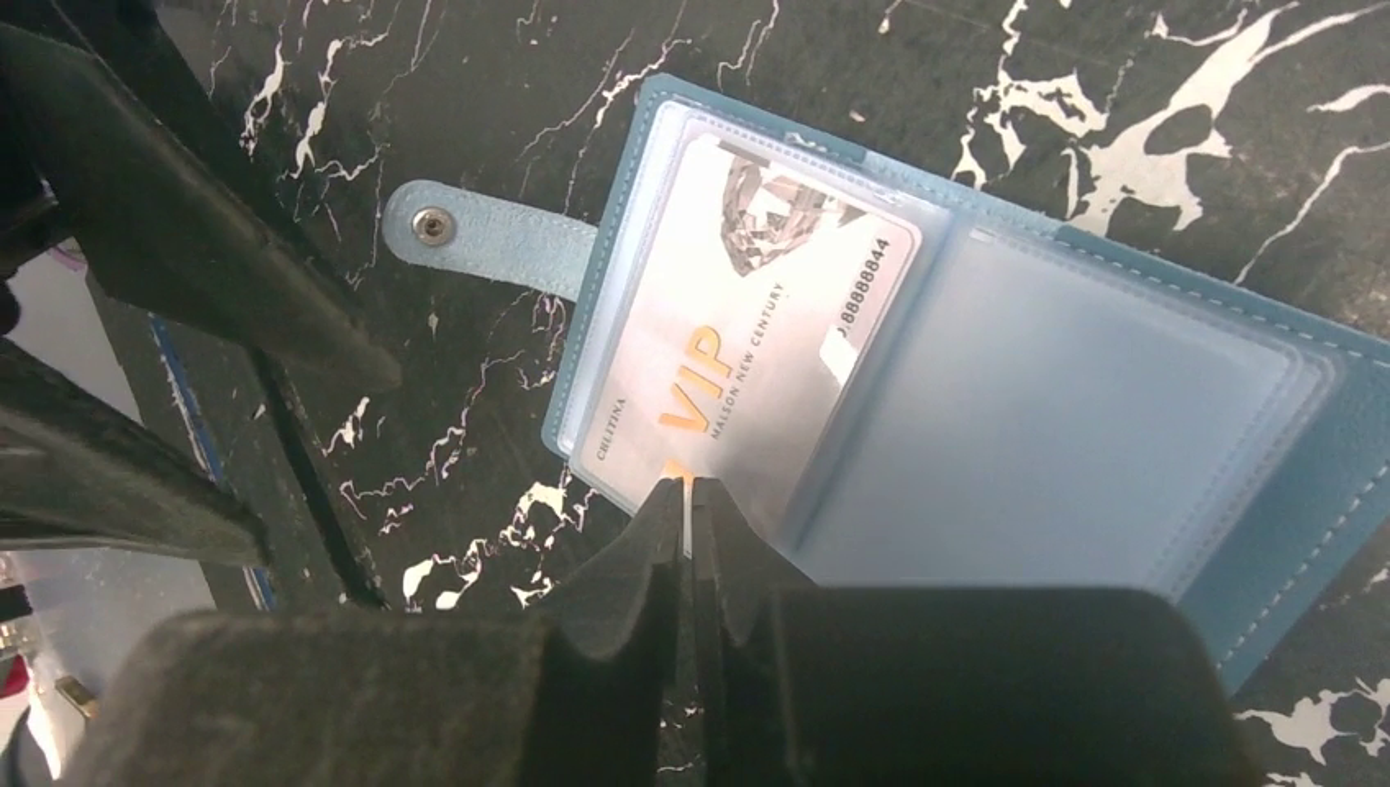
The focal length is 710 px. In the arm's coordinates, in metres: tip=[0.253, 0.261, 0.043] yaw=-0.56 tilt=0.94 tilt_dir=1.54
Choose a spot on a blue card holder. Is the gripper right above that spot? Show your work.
Blue card holder: at (1112, 425)
Spot straight below the gripper: (756, 468)
Offset right in the image ≈ 0.076 m
Offset up in the image ≈ 0.018 m
Image right, in the arm's axes = (cos(yaw), sin(yaw)) = (cos(-0.56), sin(-0.56)) = (0.847, -0.531)
Image up, in the arm's axes = (-sin(yaw), cos(yaw)) = (0.531, 0.847)
Move = offset right × image right + offset up × image up = 0.076 × (0.847, -0.531) + 0.018 × (0.531, 0.847) = (0.074, -0.025) m
Target = tip + move = (0.253, 0.261) + (0.074, -0.025) = (0.327, 0.236) m
Distance to move = √(0.074² + (-0.025)²) = 0.078 m
Lined up (within 0.02 m)? 0.078 ≥ 0.02, so no
